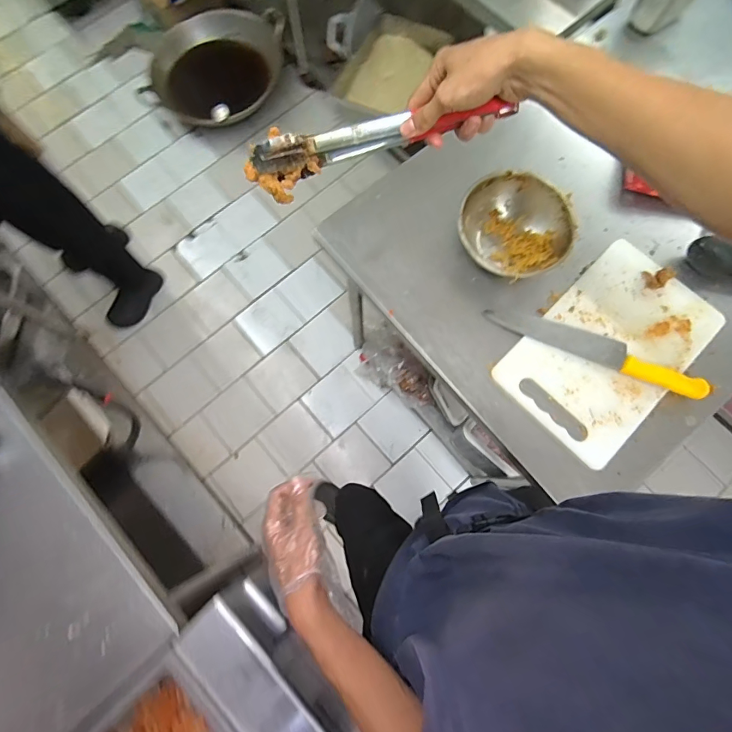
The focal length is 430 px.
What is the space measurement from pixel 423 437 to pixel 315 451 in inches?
15.81

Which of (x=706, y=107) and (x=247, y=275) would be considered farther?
(x=247, y=275)

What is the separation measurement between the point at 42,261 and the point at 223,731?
187.9 cm

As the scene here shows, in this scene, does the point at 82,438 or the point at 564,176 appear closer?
the point at 564,176

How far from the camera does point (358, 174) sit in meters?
1.759

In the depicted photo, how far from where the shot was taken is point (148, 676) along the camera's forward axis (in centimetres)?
65.3

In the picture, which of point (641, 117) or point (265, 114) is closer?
point (641, 117)

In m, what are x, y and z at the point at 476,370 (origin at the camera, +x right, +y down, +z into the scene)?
(0.190, 0.007, 0.739)

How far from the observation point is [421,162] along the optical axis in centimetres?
80.8

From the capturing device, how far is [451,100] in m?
0.408

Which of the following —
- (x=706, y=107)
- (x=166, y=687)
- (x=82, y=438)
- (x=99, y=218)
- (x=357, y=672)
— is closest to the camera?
(x=706, y=107)

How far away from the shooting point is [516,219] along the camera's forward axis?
796mm

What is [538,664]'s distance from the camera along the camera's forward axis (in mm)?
253

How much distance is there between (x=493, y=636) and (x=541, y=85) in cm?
44.6

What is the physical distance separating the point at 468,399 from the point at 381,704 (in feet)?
1.479

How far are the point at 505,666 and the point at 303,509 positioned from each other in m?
0.271

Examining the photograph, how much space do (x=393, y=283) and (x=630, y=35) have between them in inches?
32.74

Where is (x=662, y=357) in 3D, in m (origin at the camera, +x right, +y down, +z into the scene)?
(0.510, -0.015, 0.738)

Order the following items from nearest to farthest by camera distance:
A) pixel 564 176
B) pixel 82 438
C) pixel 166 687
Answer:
pixel 166 687 < pixel 564 176 < pixel 82 438

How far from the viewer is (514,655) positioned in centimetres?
27.6

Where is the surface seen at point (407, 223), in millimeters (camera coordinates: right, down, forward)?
(78, -266, 800)

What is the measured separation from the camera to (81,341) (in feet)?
5.141

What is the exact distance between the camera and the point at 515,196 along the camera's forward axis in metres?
0.780
